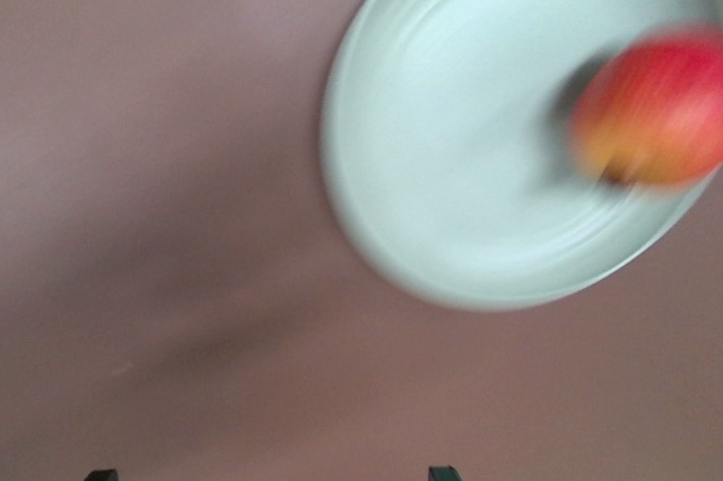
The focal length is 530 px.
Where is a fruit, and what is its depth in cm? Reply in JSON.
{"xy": [664, 108], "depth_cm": 25.2}
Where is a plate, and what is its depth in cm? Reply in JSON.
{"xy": [466, 162], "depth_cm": 31.3}
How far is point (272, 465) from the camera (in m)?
0.43
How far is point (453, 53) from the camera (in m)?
0.29
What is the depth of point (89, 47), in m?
0.29
